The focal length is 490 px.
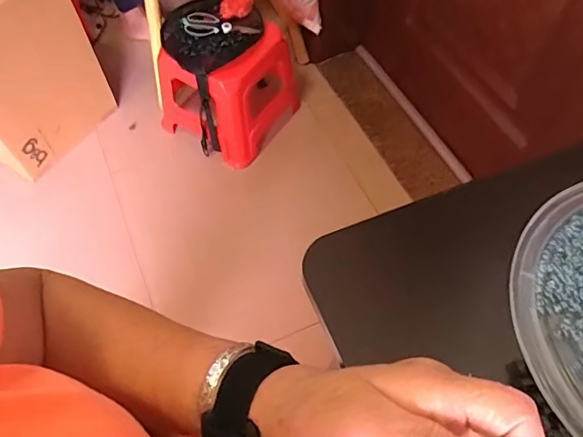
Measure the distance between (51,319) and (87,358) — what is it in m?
0.04

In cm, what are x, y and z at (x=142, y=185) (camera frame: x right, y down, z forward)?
(-45.1, -10.1, 144.0)

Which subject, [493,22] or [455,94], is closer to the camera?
[493,22]

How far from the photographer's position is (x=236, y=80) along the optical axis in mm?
1156

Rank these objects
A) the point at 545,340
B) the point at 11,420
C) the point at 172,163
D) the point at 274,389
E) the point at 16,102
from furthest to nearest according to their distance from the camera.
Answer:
the point at 172,163
the point at 16,102
the point at 545,340
the point at 274,389
the point at 11,420

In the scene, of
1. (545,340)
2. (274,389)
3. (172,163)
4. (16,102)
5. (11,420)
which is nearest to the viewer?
(11,420)

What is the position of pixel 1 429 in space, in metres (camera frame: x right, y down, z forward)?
(-0.112, 0.081, 0.184)

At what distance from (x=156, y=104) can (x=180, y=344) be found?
4.152 feet

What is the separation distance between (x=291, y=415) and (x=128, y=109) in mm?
1404

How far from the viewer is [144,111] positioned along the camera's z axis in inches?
57.10

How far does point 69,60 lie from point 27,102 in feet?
0.59

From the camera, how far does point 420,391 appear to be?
0.21 metres

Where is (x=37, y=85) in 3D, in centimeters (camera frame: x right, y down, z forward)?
(-64.6, -33.9, 119.8)

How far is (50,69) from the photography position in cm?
122.8

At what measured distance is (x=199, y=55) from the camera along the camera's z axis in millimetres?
1195

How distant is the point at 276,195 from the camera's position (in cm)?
133.3

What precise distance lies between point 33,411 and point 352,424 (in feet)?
0.43

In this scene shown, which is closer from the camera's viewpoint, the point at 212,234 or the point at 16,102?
the point at 16,102

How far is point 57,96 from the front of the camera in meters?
1.29

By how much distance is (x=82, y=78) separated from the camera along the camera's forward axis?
53.26 inches

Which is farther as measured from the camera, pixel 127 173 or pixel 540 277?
pixel 127 173

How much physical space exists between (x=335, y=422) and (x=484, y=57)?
1281 mm

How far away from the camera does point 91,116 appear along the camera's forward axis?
4.682ft
